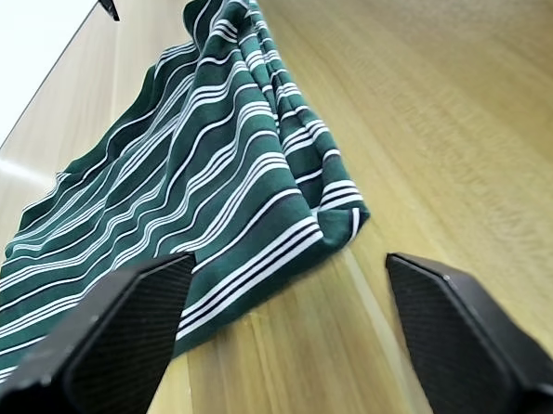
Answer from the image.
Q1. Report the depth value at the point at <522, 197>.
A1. Around 8.1 centimetres.

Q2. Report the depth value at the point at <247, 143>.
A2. Around 12.9 centimetres.

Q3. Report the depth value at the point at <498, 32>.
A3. Around 10.4 centimetres.

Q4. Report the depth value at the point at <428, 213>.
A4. Around 9.4 centimetres.

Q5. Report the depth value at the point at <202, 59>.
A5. Around 18.8 centimetres.

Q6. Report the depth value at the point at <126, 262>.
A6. Around 16.8 centimetres.

